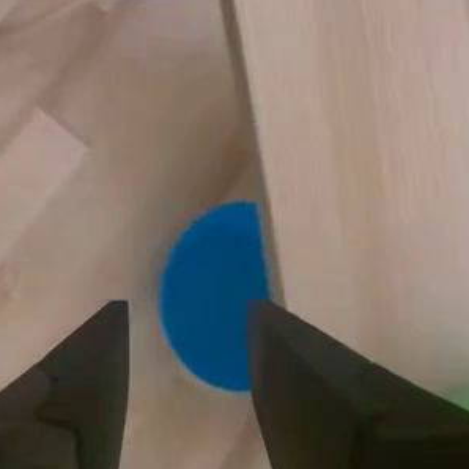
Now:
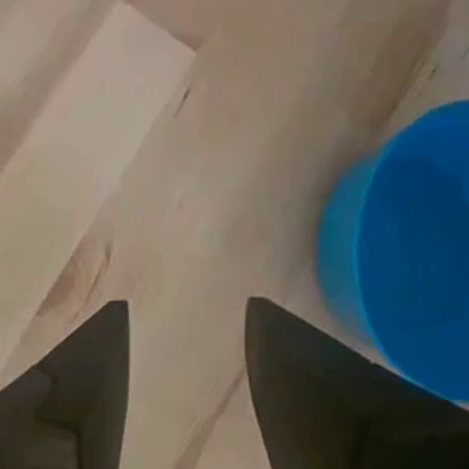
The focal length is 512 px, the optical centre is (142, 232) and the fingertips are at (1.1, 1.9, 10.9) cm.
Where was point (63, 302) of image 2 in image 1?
out of view
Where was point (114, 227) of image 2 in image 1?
[19, 260]
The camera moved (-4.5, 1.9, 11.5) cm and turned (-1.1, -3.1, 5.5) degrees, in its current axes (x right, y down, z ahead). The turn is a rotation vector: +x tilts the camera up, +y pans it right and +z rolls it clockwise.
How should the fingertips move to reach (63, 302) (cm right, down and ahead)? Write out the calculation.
Match in image 1: out of view, so can't triangulate
Estimated depth ≈ 20.6 cm
Right of the camera = (x − centre x) × depth / focal length = (63 − 142) × 20.6 / 512 = -3.2 cm
Down from the camera = (y − centre y) × depth / focal length = (302 − 232) × 20.6 / 512 = 2.8 cm
From the fingertips = (right, down, depth) − fingertips = (-3.2, 2.8, 20.6) − (1.1, 1.9, 10.9) = (-4.3, 0.9, 9.7) cm
Between the fingers? no
